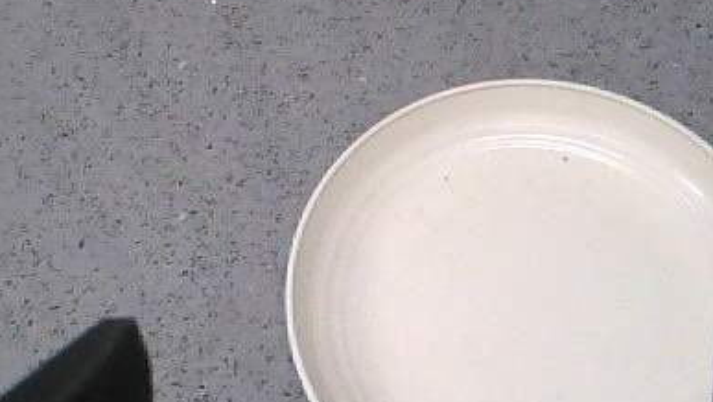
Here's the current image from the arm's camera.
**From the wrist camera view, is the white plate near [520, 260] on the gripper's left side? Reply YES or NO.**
NO

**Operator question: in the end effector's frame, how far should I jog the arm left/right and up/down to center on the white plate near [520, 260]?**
right: 0.041 metres and down: 0.113 metres

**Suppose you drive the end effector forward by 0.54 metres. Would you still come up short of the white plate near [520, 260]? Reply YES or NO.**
NO

